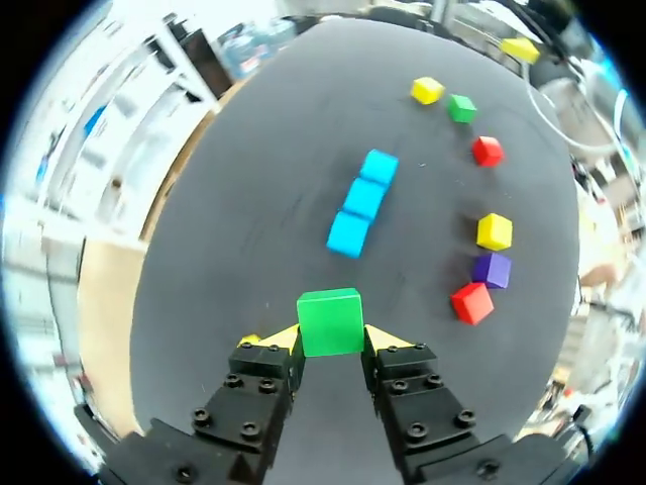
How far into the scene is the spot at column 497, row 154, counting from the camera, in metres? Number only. 0.186
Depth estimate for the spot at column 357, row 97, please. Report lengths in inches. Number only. 10.0
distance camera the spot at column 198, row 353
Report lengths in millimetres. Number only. 208
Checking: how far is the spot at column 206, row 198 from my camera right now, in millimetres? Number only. 244
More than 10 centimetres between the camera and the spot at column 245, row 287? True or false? true
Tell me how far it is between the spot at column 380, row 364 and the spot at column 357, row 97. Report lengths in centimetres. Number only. 32.1
